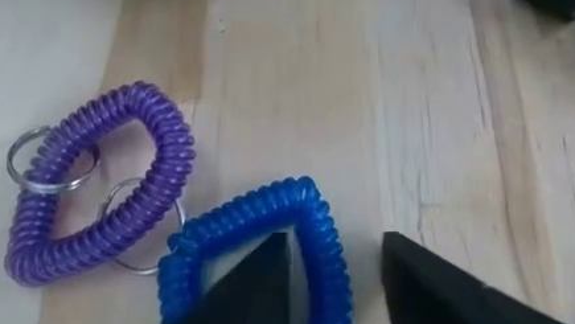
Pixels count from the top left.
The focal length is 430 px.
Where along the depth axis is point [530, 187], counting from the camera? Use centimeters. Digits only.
9.1
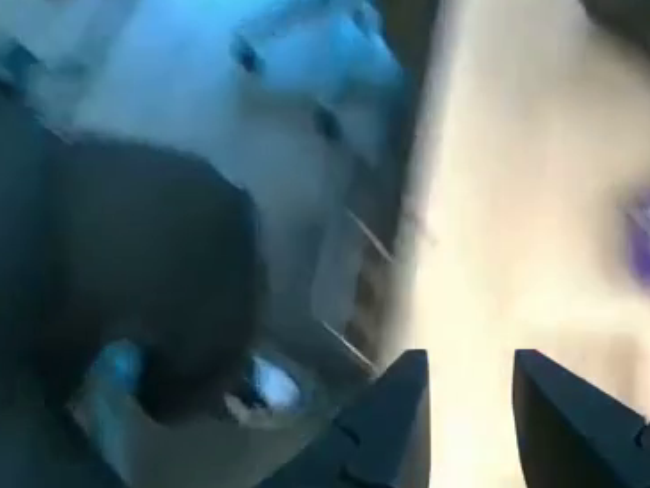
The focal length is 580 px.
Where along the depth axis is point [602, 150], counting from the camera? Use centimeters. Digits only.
22.9
